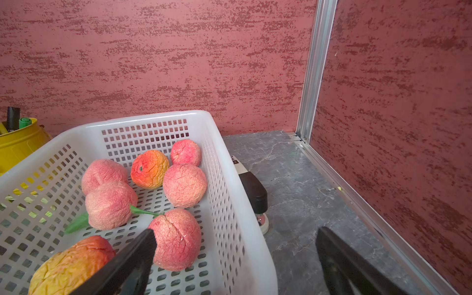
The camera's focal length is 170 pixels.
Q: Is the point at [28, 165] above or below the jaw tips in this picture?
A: Above.
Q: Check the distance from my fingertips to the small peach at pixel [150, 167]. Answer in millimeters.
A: 233 mm.
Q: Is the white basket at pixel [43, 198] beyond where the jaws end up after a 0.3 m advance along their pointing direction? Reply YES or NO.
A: NO.
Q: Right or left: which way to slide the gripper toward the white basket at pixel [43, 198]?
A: Left.
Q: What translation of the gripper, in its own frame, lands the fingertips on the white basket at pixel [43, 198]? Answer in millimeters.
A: 252 mm left; 69 mm down; 101 mm forward.
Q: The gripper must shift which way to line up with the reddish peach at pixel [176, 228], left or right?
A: Left.
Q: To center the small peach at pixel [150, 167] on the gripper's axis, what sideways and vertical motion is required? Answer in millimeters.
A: 142 mm left; 69 mm down.
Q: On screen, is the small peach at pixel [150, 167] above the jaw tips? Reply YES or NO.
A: YES.
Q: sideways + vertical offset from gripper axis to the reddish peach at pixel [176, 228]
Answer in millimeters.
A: 66 mm left; 76 mm down.
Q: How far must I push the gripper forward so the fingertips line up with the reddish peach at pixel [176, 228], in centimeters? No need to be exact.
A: 7 cm.
